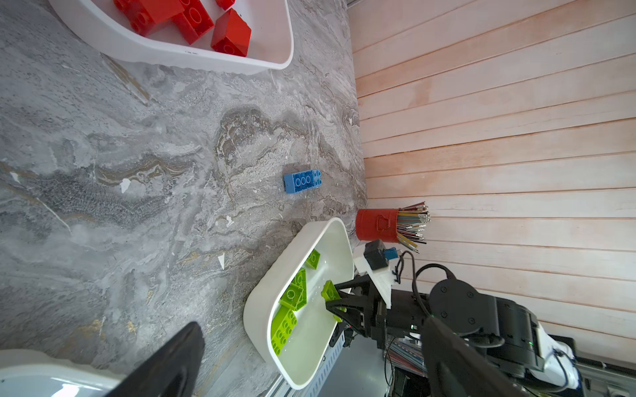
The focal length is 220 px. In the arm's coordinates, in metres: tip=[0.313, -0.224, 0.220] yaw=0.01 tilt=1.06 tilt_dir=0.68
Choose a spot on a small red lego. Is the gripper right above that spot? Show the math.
Small red lego: at (233, 32)
Spot straight below the gripper: (131, 277)
Error right in the picture ≈ 0.068 m
Error up in the picture ≈ 0.264 m
Picture right, in the arm's axes = (cos(yaw), sin(yaw)) = (cos(0.01), sin(0.01)) = (1.000, 0.010)
Picture up, in the arm's axes = (-sin(yaw), cos(yaw)) = (-0.010, 1.000)
Move = error right × picture right + error up × picture up = 0.068 × (1.000, 0.010) + 0.264 × (-0.010, 1.000) = (0.065, 0.265) m
New position = tip + move = (0.313, -0.224) + (0.065, 0.265) = (0.378, 0.041) m
Length of the move = √(0.065² + 0.265²) = 0.273 m
Lined up (within 0.02 m)? 0.273 ≥ 0.02, so no
